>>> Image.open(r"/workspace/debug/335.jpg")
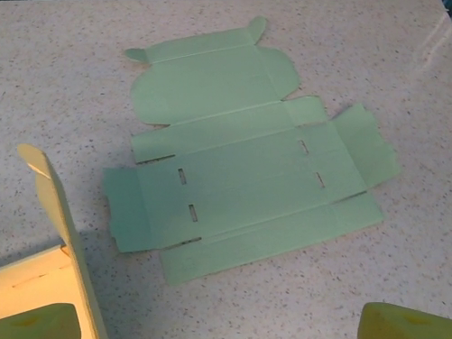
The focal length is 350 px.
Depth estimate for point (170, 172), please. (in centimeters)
39.0 centimeters
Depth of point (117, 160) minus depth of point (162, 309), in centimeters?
7.6 centimeters
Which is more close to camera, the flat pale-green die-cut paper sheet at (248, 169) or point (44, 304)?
point (44, 304)
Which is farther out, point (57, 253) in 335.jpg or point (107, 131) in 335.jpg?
point (107, 131) in 335.jpg
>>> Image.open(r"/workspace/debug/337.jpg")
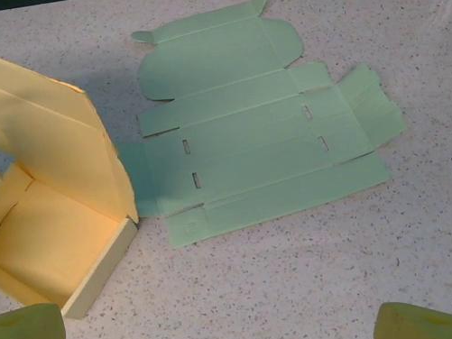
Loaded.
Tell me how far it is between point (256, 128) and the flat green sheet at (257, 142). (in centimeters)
1.9 centimeters
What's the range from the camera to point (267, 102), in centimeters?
42.4 centimeters
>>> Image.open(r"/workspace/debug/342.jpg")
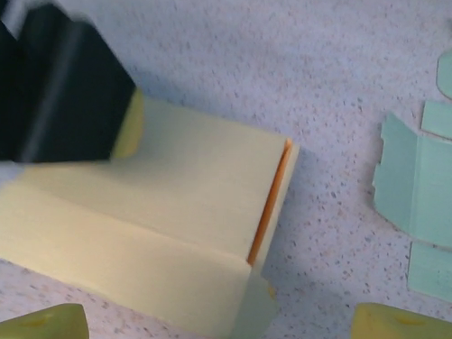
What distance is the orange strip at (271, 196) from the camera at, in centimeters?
21.1 centimeters
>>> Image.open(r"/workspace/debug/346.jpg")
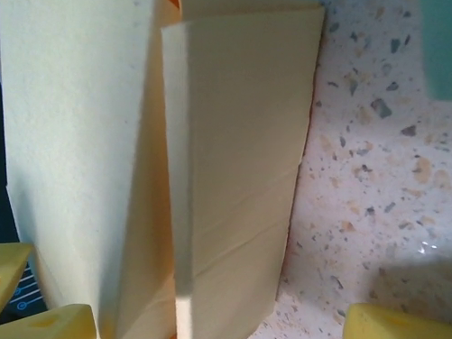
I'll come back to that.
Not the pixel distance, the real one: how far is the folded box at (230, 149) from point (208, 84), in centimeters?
1.6 centimeters
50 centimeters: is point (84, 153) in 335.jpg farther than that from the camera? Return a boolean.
false
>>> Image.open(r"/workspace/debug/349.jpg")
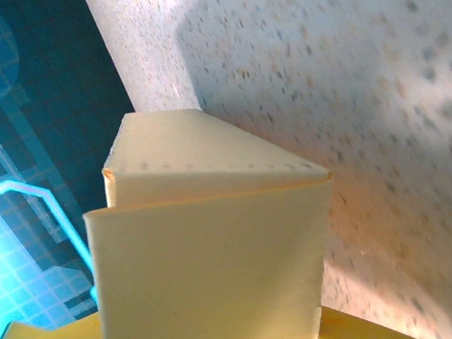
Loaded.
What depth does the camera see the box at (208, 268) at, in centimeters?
5.7 centimeters
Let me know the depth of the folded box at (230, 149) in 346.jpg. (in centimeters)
7.3 centimeters
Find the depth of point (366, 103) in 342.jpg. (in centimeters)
32.1 centimeters
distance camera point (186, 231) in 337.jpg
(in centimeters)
35.6 centimeters
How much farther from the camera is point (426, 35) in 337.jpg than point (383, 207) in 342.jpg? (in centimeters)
20.7 centimeters
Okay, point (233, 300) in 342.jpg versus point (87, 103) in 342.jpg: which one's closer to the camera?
point (87, 103) in 342.jpg
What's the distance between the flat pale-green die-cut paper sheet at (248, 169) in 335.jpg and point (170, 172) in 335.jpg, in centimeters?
8.7 centimeters
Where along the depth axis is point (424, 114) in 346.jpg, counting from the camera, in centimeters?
7.1 centimeters
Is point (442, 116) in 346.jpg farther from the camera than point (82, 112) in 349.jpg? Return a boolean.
false
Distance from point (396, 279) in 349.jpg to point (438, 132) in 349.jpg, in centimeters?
5.0 centimeters
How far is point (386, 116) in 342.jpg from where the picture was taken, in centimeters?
31.4 centimeters
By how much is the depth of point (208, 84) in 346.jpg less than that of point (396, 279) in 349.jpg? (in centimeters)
3.5 centimeters
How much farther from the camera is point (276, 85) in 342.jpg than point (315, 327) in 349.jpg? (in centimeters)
26.0 centimeters
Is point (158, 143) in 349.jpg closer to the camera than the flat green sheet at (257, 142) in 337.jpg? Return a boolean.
true
